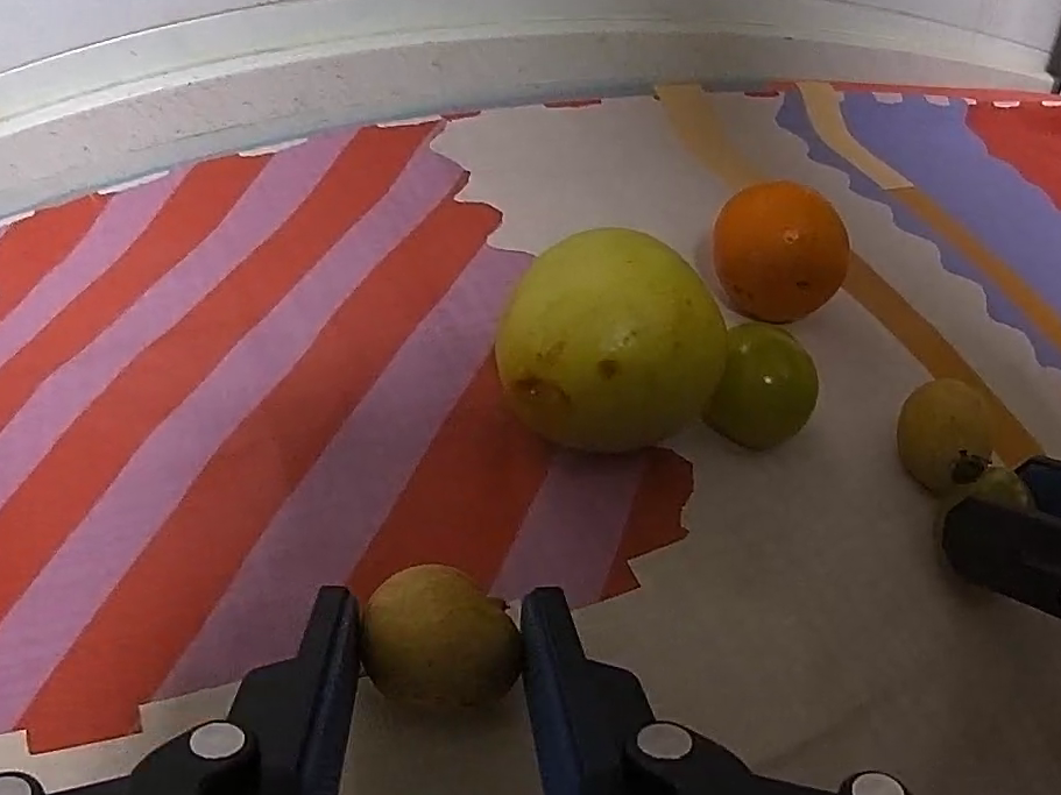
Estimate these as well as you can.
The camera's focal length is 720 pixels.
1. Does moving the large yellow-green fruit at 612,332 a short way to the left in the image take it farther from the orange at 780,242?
yes
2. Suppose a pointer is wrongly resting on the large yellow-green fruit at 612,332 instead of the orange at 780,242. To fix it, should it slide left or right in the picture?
right
